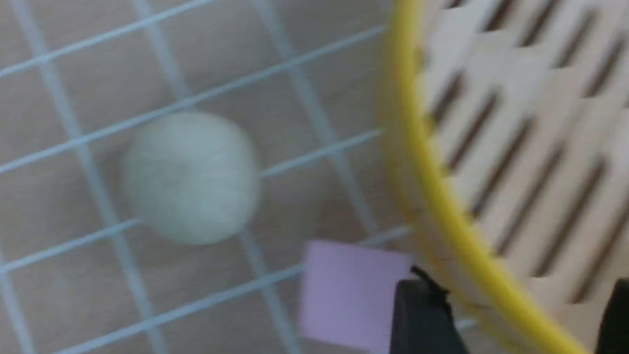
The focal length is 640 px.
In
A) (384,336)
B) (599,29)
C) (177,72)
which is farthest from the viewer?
(177,72)

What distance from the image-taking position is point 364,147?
0.248m

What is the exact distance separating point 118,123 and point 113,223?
4.0 cm

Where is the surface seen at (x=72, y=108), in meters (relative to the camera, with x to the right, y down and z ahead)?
(-0.096, -0.027, 0.247)

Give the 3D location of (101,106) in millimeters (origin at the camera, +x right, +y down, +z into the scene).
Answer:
(-84, -28, 247)

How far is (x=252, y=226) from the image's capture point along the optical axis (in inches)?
9.53

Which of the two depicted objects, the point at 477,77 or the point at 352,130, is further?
the point at 352,130

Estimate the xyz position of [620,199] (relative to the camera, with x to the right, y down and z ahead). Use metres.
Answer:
(0.101, 0.007, 0.220)

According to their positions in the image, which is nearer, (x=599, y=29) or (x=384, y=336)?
(x=384, y=336)

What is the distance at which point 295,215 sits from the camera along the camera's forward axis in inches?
9.57

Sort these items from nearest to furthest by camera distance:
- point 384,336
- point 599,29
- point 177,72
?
point 384,336 < point 599,29 < point 177,72

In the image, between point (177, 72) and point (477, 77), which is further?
point (177, 72)

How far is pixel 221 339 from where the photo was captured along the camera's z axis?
0.235m

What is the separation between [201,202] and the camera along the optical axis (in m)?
0.218

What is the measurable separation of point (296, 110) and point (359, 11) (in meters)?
0.048

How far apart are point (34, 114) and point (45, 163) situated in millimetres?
21

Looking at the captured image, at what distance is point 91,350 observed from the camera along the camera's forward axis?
232mm

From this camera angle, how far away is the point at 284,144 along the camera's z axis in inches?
9.74

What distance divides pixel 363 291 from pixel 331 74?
0.091 metres

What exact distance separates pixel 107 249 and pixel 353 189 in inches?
3.80

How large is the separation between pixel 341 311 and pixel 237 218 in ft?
0.166

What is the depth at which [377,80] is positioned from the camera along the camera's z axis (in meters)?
0.252

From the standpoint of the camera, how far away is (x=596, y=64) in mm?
227
